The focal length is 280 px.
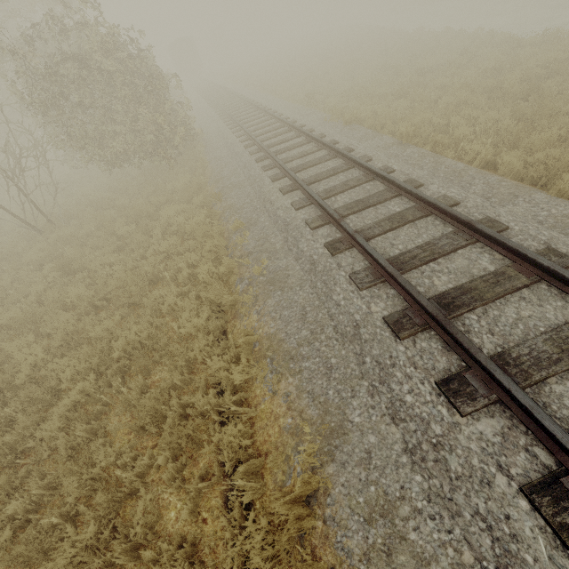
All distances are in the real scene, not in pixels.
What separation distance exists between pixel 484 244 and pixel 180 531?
5430mm

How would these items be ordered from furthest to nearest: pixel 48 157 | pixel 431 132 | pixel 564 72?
pixel 48 157 > pixel 564 72 > pixel 431 132

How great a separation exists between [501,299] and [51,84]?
45.2 feet

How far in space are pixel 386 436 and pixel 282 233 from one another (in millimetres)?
4334

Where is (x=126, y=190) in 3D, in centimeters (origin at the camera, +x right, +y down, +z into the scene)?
(-685, -407, 1235)

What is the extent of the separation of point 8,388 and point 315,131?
10909 millimetres

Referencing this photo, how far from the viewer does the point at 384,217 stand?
17.4 ft

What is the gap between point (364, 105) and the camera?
36.9 feet

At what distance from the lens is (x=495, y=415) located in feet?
8.79

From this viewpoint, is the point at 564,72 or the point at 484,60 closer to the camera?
the point at 564,72

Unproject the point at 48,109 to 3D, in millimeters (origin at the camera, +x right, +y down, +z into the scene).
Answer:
(-7798, -5771, 9398)

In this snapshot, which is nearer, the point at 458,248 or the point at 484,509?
the point at 484,509

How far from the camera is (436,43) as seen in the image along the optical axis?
1711 cm

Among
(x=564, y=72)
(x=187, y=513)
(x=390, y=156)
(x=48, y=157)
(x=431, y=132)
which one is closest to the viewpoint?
(x=187, y=513)

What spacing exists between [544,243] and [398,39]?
27.1 metres

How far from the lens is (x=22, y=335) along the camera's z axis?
6180 mm

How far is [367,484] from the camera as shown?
2.67 metres

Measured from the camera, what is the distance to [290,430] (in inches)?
132

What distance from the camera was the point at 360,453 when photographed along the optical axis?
2.86 m

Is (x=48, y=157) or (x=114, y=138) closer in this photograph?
(x=114, y=138)

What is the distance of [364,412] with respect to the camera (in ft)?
10.3

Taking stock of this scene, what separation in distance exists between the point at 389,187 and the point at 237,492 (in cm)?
592
